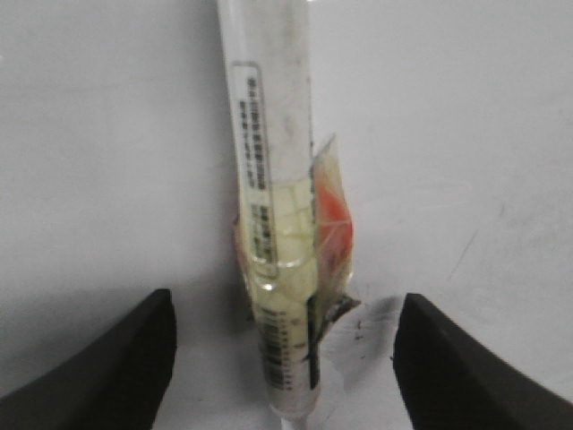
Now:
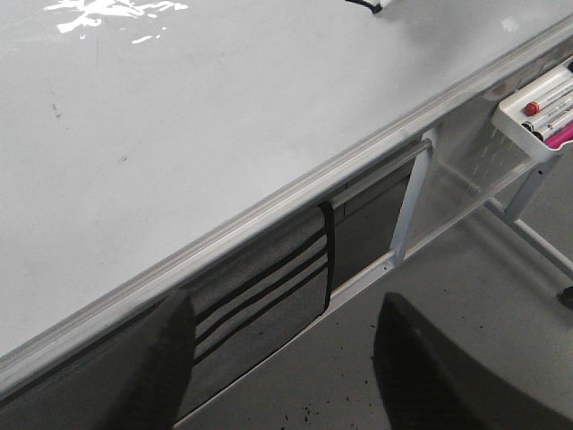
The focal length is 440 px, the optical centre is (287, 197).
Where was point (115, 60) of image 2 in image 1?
[481, 272]
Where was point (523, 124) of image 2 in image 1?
out of view
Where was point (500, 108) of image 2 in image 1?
out of view
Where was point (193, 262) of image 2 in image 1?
out of view
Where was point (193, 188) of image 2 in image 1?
out of view
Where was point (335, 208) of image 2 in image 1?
out of view
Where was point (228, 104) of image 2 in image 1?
out of view
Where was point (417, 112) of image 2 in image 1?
out of view
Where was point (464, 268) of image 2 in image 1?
out of view
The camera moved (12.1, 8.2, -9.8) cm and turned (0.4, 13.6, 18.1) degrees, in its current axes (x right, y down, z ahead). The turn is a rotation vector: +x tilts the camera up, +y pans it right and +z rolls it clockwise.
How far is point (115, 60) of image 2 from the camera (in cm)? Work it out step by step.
Same point in image 1: (481, 272)
Lens distortion: small
Without the rotation = (481, 272) rotated by (-0.4, -13.6, -18.1) degrees = (380, 226)
Parallax in x = 380 - 115 = 265 px
Pixels from centre = 380 - 287 = 93 px
Depth = (focal length * move right - pixels from centre * move ahead) / parallax = (440 * 12.1 - 93 * (-9.8)) / 265 = (5324 - (-911.4)) / 265 = 6235.4 / 265 = 23.5 cm
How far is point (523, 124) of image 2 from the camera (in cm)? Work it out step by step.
Same point in image 1: out of view, so can't triangulate
Depth by eye: about 51.9 cm
